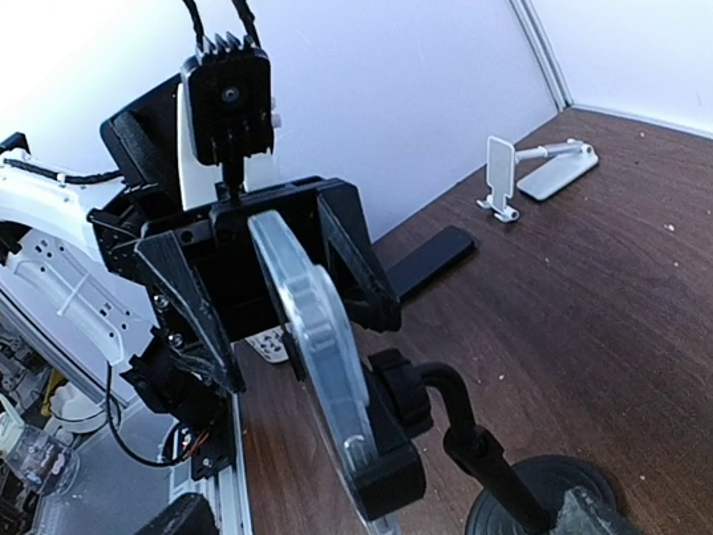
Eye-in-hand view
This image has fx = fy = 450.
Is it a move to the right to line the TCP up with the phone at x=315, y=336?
No.
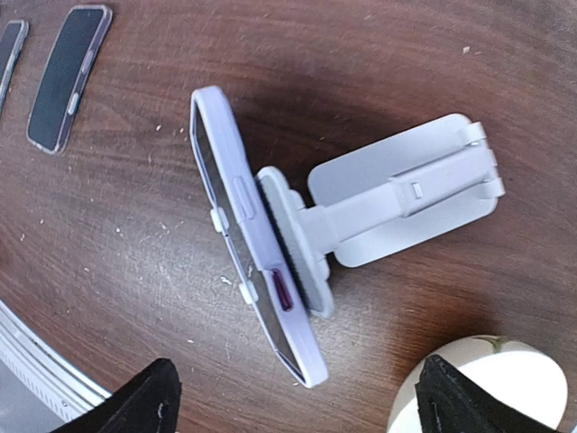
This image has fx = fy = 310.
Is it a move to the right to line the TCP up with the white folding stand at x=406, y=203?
Yes.
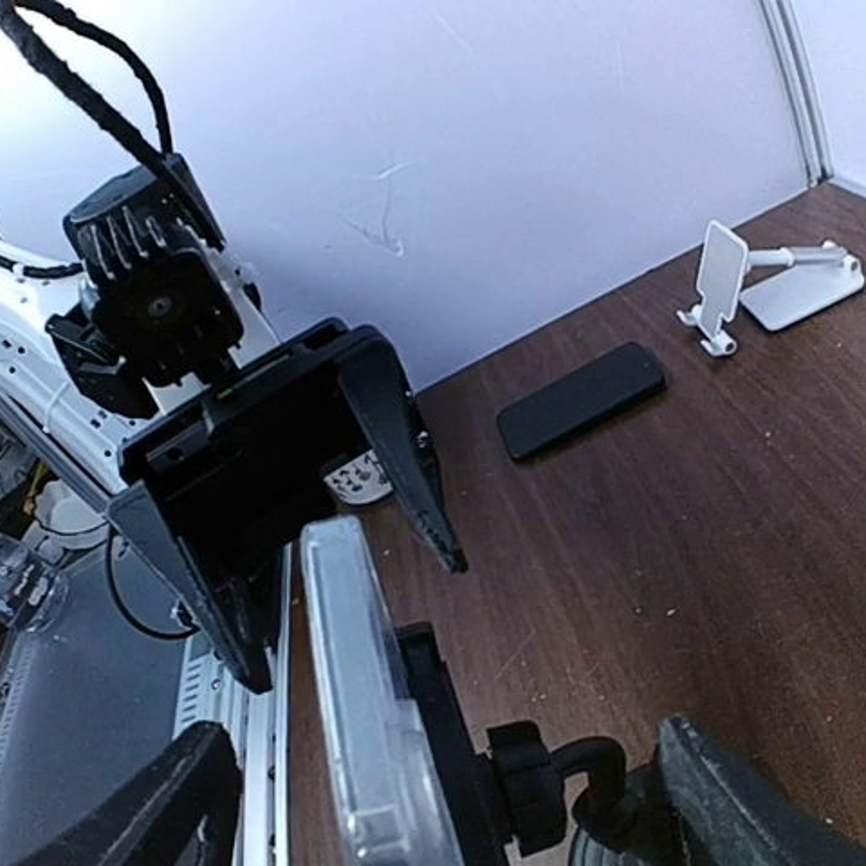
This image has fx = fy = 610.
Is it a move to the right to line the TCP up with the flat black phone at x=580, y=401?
Yes.
